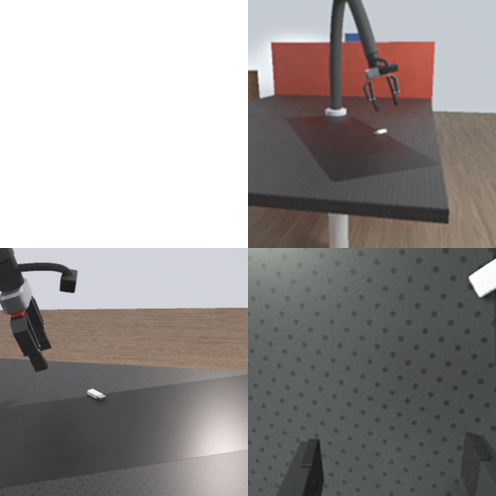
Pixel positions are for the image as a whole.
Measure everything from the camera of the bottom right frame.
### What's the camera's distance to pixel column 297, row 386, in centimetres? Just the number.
22.2

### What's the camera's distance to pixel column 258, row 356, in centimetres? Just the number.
22.5

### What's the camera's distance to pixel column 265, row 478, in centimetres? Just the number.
24.4

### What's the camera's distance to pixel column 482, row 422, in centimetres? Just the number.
19.4

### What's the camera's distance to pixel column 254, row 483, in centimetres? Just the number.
24.8

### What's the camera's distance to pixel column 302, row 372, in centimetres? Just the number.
21.9

